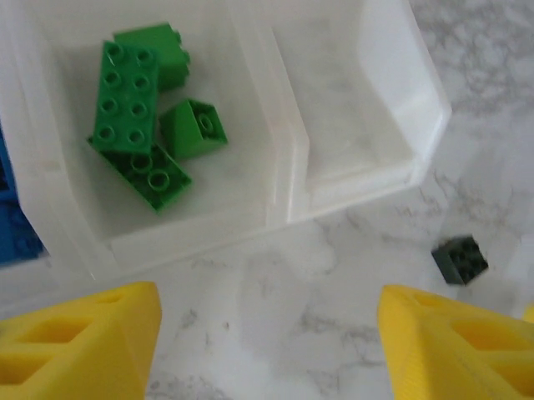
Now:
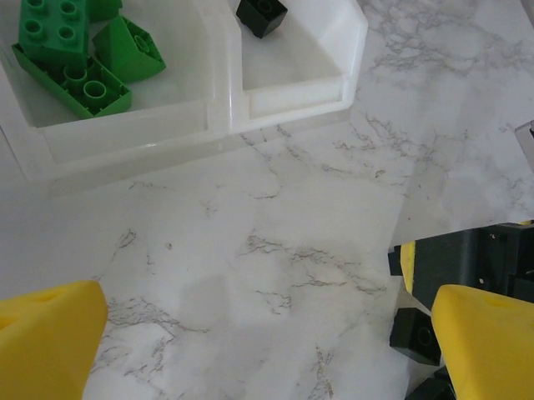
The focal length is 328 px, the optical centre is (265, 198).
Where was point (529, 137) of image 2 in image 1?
out of view
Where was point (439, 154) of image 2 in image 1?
[513, 214]
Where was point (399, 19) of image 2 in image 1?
[485, 49]
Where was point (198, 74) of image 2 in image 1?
[263, 165]
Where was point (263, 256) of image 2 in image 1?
[314, 335]
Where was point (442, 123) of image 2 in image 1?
[522, 176]
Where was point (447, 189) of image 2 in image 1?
[519, 256]
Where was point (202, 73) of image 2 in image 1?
[266, 169]
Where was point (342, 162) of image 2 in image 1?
[403, 230]
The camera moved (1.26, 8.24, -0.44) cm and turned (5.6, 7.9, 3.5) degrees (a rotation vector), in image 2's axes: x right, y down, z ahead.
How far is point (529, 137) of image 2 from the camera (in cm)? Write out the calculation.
Match in image 1: out of view, so can't triangulate
Estimated depth ≈ 18.0 cm
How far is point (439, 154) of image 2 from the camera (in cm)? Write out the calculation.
Match in image 1: (513, 214)
Lens distortion: small
With the camera's turn undone = (513, 214) rotated by (-5.6, -7.9, -3.5) degrees = (451, 231)
Shift in y = 231 - 154 = 77 px
Pixels from centre = 231 - 198 = 33 px
Depth = (focal length · move down - pixels from centre · move ahead) / shift = (328 · 8.24 - 33 · (-0.44)) / 77 = (2702.72 - (-14.52)) / 77 = 2717.24 / 77 = 35.3 cm
